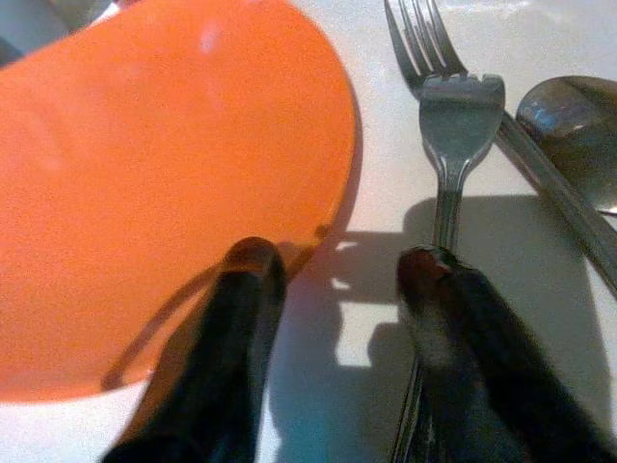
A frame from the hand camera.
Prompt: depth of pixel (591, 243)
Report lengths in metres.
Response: 0.105 m

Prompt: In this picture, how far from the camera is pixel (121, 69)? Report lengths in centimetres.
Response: 19.6 cm

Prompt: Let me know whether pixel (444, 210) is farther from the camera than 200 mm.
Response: Nope

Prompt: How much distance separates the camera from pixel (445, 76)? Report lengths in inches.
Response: 5.8 in

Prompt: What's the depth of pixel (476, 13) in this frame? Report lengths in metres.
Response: 0.166 m

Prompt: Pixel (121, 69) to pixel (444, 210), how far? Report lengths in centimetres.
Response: 17.3 cm

